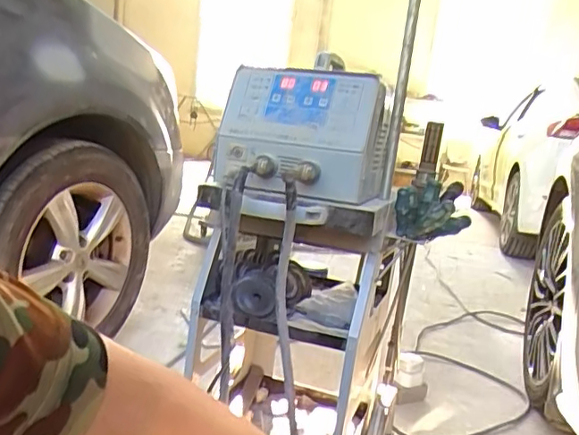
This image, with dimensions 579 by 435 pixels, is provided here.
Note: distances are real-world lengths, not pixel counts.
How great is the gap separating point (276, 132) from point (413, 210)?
267mm

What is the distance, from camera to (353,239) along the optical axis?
89.3 centimetres

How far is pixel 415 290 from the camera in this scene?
259.5cm

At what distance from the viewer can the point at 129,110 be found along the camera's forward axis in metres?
1.582

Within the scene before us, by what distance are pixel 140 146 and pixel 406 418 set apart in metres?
1.096

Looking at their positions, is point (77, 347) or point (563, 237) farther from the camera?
point (563, 237)

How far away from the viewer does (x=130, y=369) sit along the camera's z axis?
10.21 inches

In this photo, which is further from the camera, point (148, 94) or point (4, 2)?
point (148, 94)

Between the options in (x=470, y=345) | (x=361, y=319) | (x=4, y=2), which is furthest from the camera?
(x=470, y=345)

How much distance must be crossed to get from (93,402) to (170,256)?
2.435 m

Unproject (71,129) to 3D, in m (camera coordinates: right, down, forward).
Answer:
(-0.588, -0.237, 1.492)

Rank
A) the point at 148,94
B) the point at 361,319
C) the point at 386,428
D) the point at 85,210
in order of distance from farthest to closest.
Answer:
the point at 148,94
the point at 85,210
the point at 386,428
the point at 361,319

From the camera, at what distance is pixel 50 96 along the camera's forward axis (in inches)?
54.09

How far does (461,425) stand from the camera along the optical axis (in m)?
1.481

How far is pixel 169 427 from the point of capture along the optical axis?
0.250 meters

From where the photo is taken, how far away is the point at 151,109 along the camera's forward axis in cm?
177.3

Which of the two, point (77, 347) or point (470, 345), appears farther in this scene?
point (470, 345)

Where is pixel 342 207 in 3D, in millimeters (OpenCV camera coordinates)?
(82, -16, 857)

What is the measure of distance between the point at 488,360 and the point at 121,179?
1353 mm

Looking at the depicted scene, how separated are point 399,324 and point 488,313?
1.338 meters

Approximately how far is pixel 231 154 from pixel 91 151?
0.743m

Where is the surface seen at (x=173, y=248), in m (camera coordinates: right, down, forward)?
(-0.571, 0.152, 2.735)

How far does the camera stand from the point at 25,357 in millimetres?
221
